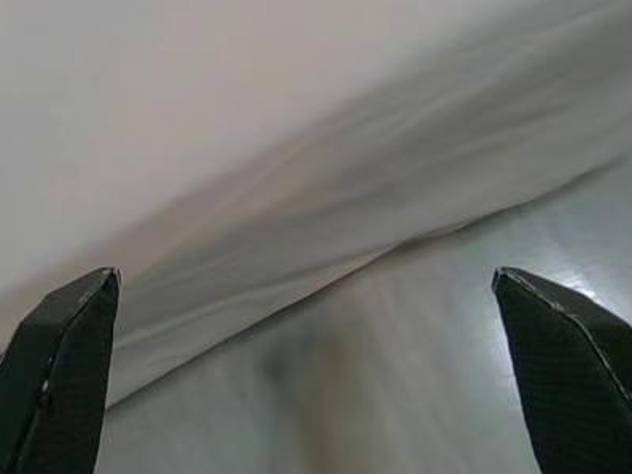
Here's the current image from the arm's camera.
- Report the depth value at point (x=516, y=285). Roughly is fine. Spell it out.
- eleven centimetres
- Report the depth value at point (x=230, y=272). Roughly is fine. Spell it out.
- forty centimetres
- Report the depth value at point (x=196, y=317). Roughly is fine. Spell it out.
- forty-four centimetres
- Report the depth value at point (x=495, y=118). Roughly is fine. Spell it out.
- thirty-five centimetres
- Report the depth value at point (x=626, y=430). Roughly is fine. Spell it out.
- eight centimetres
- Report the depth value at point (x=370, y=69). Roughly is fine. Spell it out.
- twenty-nine centimetres
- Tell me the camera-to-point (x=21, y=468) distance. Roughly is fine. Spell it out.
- seven centimetres
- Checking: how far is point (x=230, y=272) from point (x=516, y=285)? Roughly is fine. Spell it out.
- thirty centimetres
